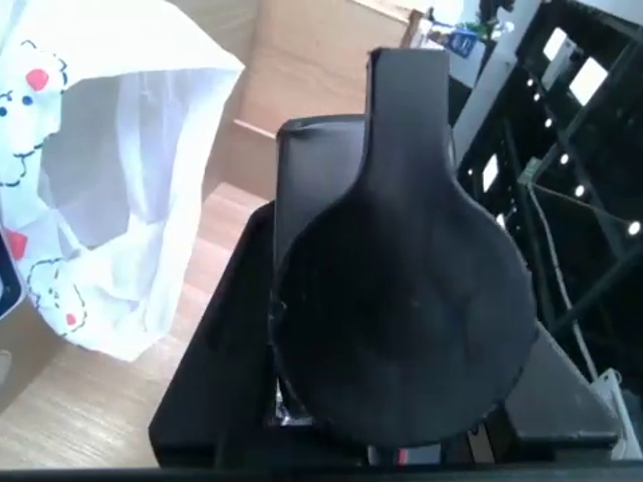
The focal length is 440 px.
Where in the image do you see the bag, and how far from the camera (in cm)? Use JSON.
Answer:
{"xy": [113, 188], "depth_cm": 48.1}

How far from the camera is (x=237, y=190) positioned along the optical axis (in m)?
0.92

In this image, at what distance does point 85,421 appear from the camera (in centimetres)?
51.1

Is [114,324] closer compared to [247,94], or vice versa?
[114,324]

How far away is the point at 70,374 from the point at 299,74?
1.958 ft

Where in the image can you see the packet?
[291,407]

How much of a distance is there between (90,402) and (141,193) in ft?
0.87

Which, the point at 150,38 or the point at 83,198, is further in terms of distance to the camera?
the point at 83,198

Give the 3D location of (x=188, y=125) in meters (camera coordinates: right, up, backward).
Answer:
(-0.147, 0.128, -0.482)

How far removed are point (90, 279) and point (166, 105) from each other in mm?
206

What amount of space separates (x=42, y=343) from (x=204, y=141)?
1.011 ft

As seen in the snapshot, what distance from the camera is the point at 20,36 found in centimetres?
27.0

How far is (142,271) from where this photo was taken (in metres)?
0.46

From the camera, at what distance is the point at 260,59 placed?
79.0 centimetres

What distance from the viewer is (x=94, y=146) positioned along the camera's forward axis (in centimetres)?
44.2

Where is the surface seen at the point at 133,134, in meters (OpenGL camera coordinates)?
(-0.203, 0.115, -0.470)

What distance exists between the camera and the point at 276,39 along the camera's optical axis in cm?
76.8

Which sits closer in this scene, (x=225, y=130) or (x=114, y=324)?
(x=114, y=324)

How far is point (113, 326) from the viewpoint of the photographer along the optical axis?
1.295ft
